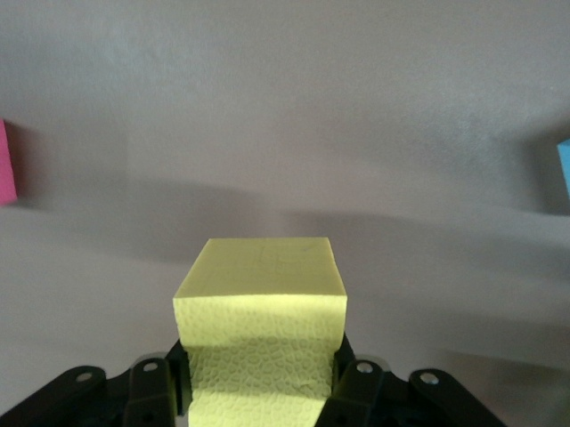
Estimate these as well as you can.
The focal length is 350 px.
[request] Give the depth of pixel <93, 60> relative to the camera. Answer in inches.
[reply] 9.1 in.
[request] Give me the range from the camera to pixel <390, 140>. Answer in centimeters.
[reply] 24.3 cm.
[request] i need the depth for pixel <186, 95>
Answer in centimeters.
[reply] 23.7 cm.
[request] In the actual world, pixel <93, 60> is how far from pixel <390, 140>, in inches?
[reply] 8.3 in.
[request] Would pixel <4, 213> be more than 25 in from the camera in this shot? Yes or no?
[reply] No.
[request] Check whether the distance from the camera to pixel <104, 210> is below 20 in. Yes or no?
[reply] Yes.
